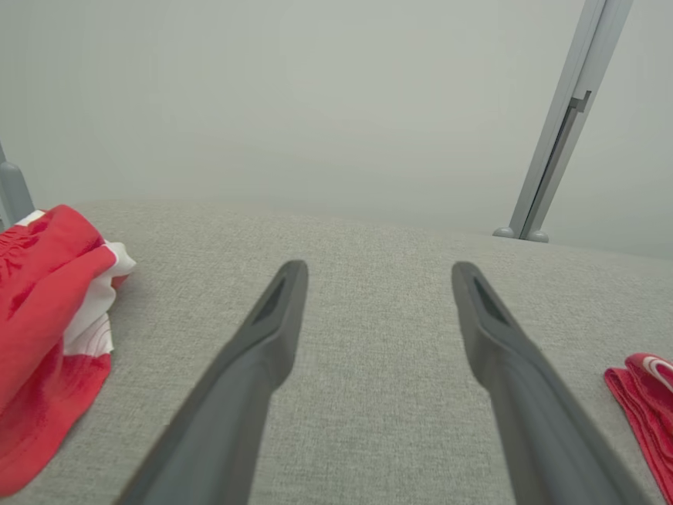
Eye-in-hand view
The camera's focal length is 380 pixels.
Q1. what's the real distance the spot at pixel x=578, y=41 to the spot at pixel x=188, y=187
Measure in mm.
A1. Around 708 millimetres.

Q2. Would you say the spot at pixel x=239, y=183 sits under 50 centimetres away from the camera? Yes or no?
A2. No.

